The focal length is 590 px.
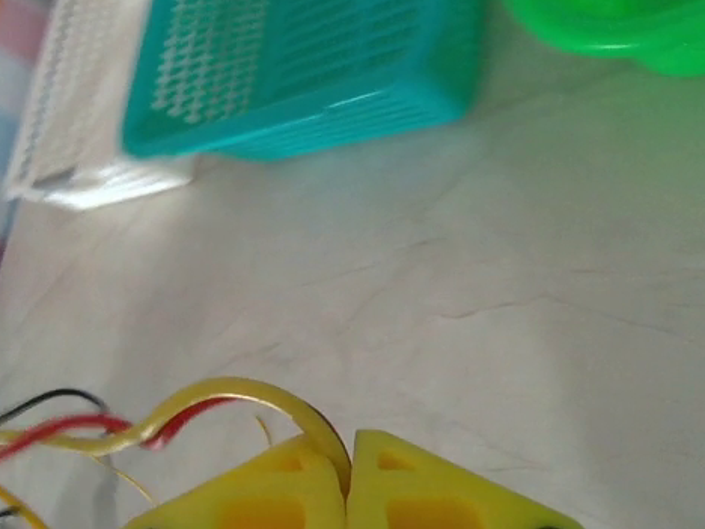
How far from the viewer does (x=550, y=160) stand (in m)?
0.328

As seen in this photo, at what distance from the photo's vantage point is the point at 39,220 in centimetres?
70.4

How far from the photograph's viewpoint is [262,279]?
1.451 ft

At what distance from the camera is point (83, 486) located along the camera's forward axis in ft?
1.684

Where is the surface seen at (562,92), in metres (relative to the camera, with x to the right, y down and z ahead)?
(0.119, -0.097, 0.333)

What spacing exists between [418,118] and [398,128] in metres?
0.030

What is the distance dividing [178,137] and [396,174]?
14.2 centimetres

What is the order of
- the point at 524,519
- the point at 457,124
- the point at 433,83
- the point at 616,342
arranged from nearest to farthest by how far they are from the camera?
the point at 524,519 → the point at 616,342 → the point at 433,83 → the point at 457,124

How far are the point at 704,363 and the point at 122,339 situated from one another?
453 mm

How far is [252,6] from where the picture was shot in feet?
1.611

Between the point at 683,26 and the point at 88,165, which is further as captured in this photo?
the point at 88,165

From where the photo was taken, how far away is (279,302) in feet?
1.399

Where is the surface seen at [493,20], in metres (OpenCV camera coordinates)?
(0.090, -0.156, 0.373)

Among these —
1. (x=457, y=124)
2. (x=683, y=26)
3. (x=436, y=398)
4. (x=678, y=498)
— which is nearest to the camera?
(x=683, y=26)

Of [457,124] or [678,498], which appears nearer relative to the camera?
[678,498]

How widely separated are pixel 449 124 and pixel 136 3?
491 millimetres

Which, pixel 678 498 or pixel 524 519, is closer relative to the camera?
pixel 524 519

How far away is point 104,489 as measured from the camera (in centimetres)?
49.4

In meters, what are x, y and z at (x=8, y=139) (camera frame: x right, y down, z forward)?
(-0.485, -0.176, 0.810)

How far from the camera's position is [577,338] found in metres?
0.297

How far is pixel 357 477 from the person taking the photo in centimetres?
7.7

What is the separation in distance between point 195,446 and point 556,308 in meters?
0.283

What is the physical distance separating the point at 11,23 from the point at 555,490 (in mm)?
912
